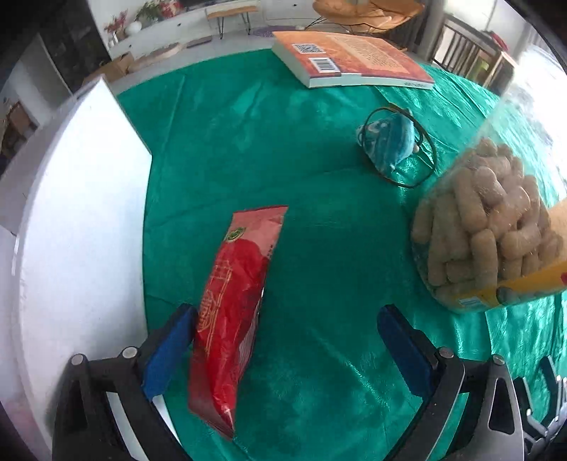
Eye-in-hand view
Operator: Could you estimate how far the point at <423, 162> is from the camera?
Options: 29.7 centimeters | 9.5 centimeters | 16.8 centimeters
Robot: 16.8 centimeters
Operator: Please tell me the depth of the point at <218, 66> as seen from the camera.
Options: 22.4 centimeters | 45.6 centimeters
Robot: 22.4 centimeters
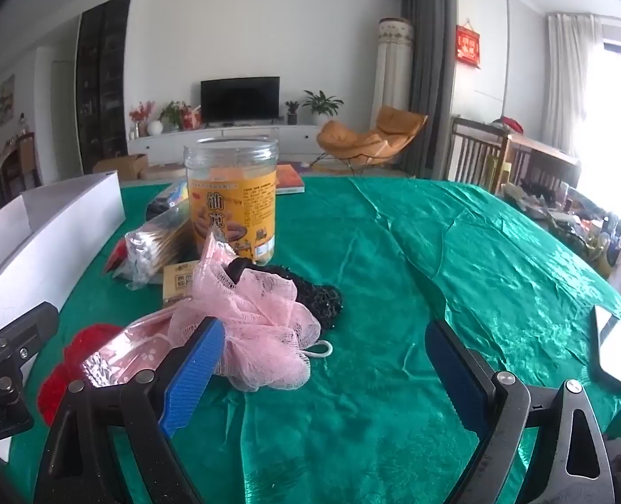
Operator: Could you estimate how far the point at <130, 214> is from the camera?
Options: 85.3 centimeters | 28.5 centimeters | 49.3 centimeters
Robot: 49.3 centimeters
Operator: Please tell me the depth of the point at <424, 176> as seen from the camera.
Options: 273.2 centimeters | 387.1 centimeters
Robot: 273.2 centimeters
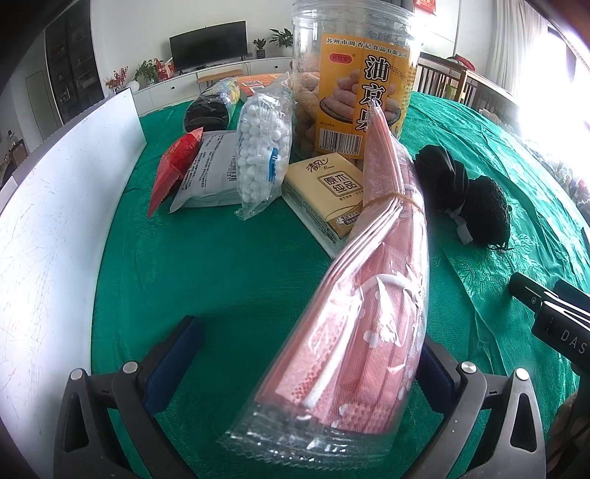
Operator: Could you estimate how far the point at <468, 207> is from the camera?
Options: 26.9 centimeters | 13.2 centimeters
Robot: 13.2 centimeters
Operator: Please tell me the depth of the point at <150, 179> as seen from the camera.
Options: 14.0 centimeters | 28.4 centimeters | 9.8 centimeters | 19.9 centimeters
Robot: 19.9 centimeters
